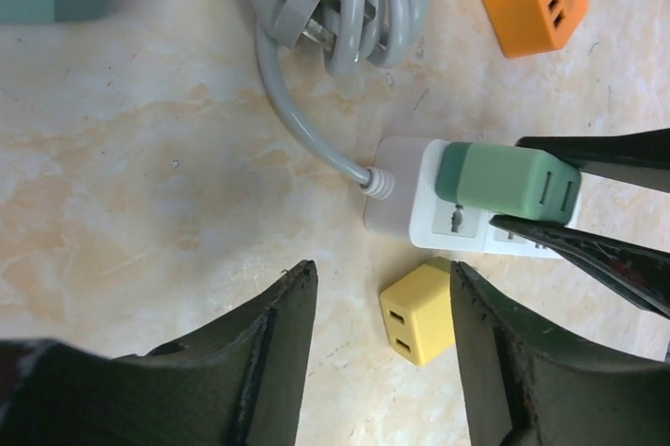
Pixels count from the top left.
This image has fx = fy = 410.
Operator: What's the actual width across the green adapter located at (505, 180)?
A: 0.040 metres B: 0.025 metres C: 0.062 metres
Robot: B
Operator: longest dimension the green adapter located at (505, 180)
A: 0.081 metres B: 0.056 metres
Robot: B
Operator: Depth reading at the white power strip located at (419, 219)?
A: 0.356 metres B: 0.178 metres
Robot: B
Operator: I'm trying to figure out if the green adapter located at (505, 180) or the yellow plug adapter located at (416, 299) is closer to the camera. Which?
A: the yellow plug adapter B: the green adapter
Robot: B
